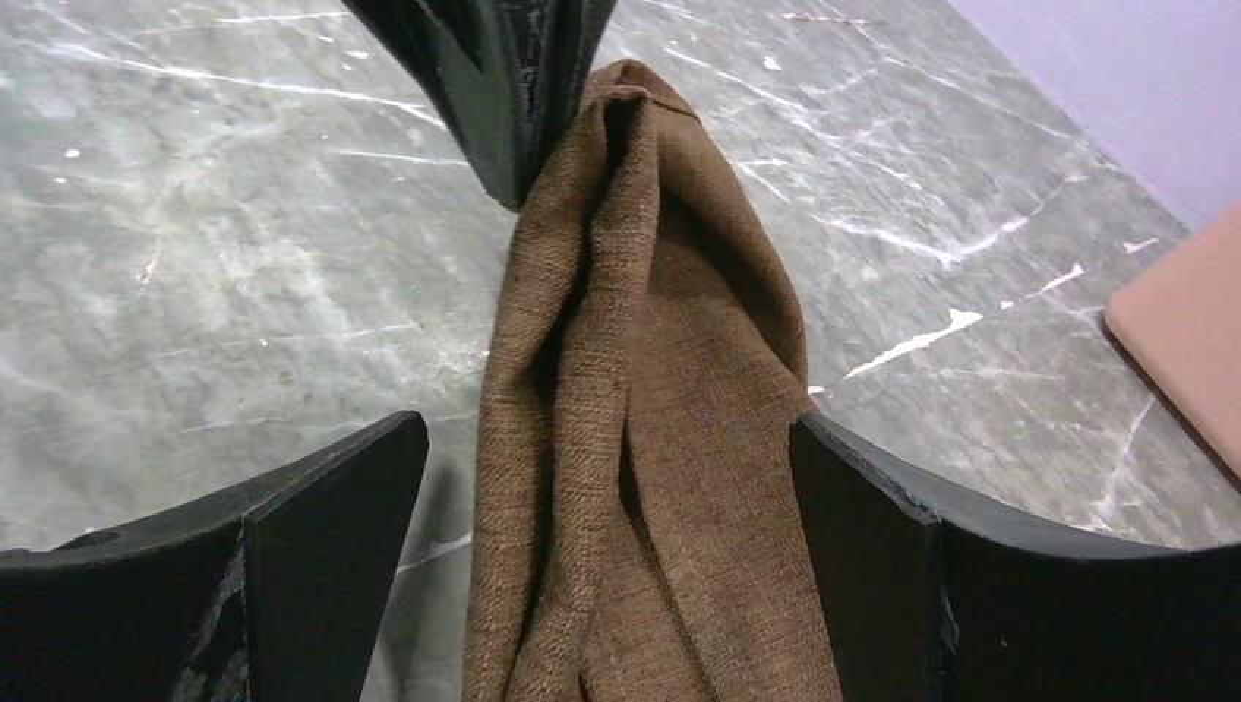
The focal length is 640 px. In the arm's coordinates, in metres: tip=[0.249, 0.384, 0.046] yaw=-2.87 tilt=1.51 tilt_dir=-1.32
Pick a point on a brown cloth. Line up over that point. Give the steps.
Brown cloth: at (644, 600)
Where the gripper would land: (568, 491)
Gap right in the image ≈ 0.020 m
Gap up in the image ≈ -0.028 m
Image right, in the arm's axes = (cos(yaw), sin(yaw)) = (cos(-2.87), sin(-2.87)) = (-0.963, -0.268)
Image up, in the arm's axes = (-sin(yaw), cos(yaw)) = (0.268, -0.963)
Move = gap right × image right + gap up × image up = 0.020 × (-0.963, -0.268) + (-0.028) × (0.268, -0.963) = (-0.027, 0.022) m
Goal = tip + move = (0.249, 0.384) + (-0.027, 0.022) = (0.222, 0.406) m
Distance to move = √((-0.027)² + 0.022²) = 0.035 m
Lined up before the move (within 0.02 m)? 0.035 ≥ 0.02, so no
